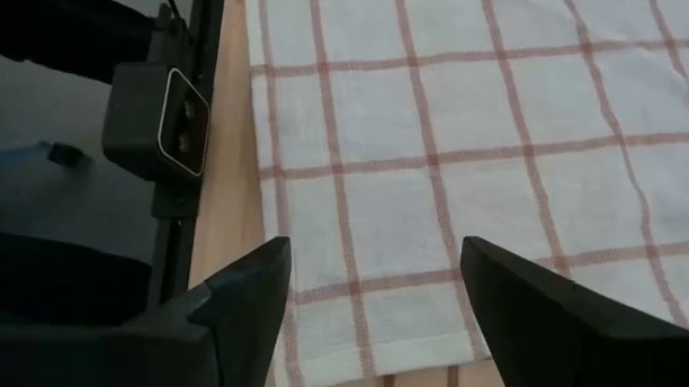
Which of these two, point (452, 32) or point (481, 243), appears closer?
point (481, 243)

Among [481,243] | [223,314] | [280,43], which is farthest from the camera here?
[280,43]

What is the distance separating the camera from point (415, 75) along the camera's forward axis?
0.219 meters

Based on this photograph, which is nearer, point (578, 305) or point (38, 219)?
point (578, 305)

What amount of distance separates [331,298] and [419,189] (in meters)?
0.075

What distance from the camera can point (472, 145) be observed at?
8.21 inches

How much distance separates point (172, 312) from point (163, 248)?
0.483ft

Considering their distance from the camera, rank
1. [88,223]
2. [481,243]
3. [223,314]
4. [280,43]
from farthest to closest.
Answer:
1. [88,223]
2. [280,43]
3. [481,243]
4. [223,314]

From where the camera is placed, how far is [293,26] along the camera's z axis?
0.744 feet

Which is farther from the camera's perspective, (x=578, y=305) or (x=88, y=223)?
(x=88, y=223)

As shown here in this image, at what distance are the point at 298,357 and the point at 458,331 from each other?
81 millimetres

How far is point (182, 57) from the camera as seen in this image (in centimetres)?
20.9

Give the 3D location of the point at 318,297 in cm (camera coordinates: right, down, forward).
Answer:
(-1.3, 5.3, 18.6)

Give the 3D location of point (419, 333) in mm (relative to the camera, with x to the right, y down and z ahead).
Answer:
(38, 70, 182)

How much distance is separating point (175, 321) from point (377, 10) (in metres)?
0.225

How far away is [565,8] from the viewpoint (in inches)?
9.17

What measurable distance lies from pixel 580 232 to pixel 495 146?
0.065 m

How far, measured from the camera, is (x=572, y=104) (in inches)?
8.50

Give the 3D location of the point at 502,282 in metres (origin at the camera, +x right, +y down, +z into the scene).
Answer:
(0.037, 0.021, 0.085)

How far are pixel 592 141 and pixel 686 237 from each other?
0.231 feet

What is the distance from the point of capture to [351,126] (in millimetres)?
211

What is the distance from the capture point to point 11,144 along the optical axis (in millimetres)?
905

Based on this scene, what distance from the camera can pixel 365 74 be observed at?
21.9 centimetres
